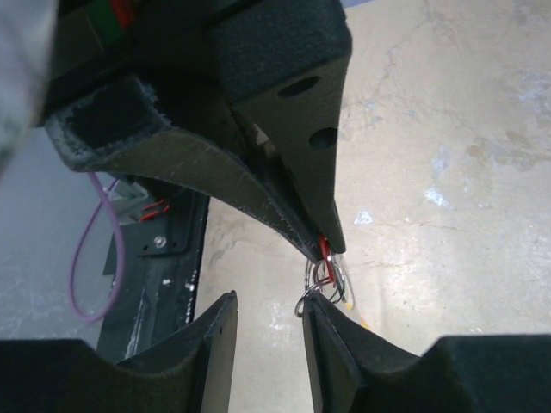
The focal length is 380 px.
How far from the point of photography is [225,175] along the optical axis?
0.099 m

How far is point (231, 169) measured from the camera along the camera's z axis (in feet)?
0.320

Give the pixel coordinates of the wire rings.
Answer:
(325, 279)

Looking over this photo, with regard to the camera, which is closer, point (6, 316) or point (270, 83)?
point (270, 83)

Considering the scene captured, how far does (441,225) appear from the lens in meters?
0.342

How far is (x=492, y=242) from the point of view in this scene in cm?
32.0

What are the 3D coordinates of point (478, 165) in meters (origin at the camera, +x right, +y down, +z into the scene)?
(0.194, -0.039, 0.356)

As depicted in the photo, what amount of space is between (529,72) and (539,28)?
0.063 m

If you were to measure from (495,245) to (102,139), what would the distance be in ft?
1.108

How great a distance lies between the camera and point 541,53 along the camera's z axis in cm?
38.9

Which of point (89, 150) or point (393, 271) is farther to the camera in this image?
point (393, 271)

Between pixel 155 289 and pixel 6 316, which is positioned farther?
pixel 6 316

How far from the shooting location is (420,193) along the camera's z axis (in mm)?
363

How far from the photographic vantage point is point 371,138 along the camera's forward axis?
41.4cm

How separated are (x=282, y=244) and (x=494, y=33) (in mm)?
340

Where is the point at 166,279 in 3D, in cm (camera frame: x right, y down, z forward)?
(-12.2, 8.1, 41.8)

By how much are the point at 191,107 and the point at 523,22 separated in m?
0.487

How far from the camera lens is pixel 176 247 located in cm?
42.9
